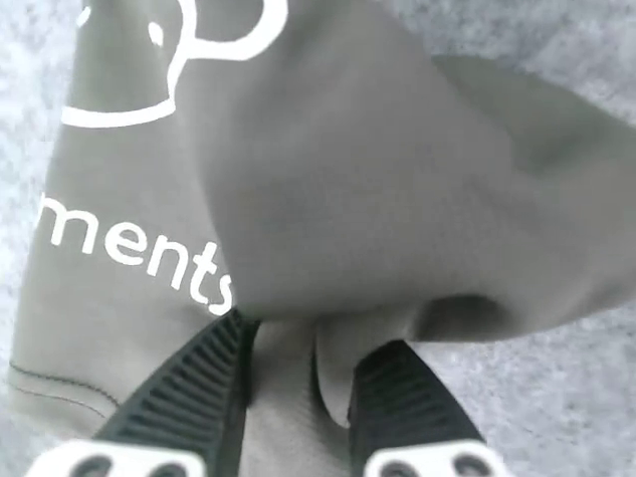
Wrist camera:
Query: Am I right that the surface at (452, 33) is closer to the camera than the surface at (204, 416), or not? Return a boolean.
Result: false
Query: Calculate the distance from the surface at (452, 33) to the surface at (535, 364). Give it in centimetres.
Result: 12.5
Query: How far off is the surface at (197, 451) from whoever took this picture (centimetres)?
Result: 8.0
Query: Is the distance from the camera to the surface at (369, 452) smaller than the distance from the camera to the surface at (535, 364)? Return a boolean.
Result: true
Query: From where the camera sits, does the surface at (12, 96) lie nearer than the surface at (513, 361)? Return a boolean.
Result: true
